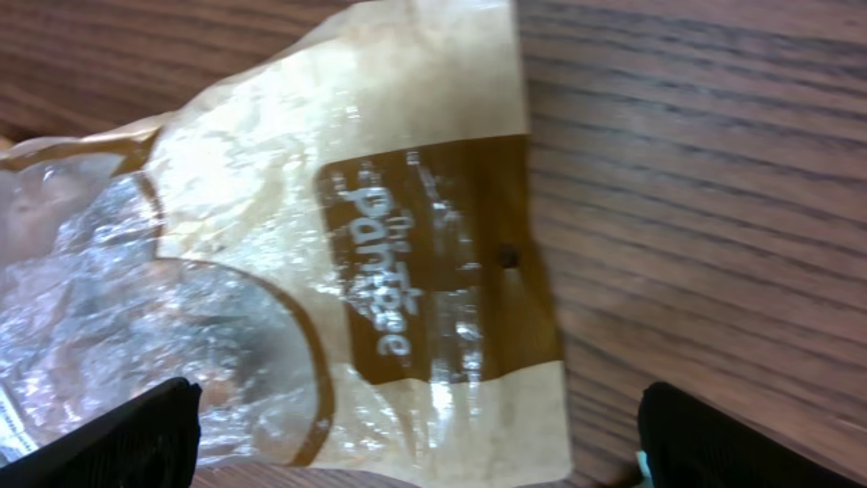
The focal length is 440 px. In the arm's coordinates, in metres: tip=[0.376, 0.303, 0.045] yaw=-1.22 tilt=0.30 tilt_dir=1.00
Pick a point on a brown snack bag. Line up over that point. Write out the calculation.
Brown snack bag: at (320, 194)
Going straight down, the gripper lands at: (453, 334)
Error right in the picture ≈ -0.040 m
Error up in the picture ≈ 0.040 m
Picture right, in the arm's axes = (cos(yaw), sin(yaw)) = (cos(-1.22), sin(-1.22)) = (0.344, -0.939)
Picture up, in the arm's axes = (-sin(yaw), cos(yaw)) = (0.939, 0.344)
Move = error right × picture right + error up × picture up = -0.040 × (0.344, -0.939) + 0.040 × (0.939, 0.344) = (0.024, 0.051) m
New position = tip + move = (0.376, 0.303) + (0.024, 0.051) = (0.400, 0.354) m
Length of the move = √(0.024² + 0.051²) = 0.056 m
Already lined up (within 0.02 m)? 0.056 ≥ 0.02, so no
